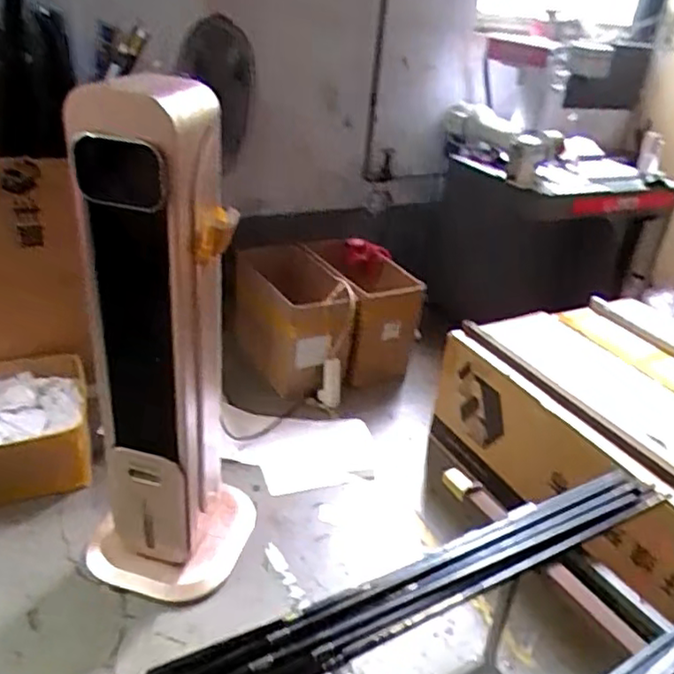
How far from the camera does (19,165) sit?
1.755 meters

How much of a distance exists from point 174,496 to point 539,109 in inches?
72.17

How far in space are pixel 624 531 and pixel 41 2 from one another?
2.104 meters

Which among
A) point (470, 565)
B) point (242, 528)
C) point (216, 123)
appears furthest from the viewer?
point (242, 528)

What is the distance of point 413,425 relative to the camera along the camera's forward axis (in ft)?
6.919

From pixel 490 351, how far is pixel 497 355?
5.7 centimetres

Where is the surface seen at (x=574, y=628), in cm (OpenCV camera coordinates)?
(54.8, 67.3, 146.6)

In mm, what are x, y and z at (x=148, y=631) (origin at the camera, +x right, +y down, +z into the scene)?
(-426, 663, 1427)

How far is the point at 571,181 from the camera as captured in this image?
2229 millimetres

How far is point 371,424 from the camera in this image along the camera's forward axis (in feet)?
7.017

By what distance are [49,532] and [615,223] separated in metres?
2.103

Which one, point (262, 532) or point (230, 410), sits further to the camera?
point (230, 410)

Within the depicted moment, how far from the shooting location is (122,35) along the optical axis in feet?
5.783

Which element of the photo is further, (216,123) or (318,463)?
(318,463)

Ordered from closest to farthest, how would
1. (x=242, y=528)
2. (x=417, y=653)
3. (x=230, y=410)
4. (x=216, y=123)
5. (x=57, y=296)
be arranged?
(x=216, y=123) → (x=417, y=653) → (x=242, y=528) → (x=57, y=296) → (x=230, y=410)

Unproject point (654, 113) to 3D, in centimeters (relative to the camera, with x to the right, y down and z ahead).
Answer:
(125.0, -87.8, 249.1)

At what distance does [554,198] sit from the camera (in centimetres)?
231.3

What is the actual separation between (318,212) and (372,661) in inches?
68.71

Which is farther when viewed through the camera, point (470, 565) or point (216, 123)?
point (216, 123)

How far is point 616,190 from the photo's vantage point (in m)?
2.287

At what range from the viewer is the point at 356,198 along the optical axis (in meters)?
2.591

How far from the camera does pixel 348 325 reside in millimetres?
2081

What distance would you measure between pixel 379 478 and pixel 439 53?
1.650 m
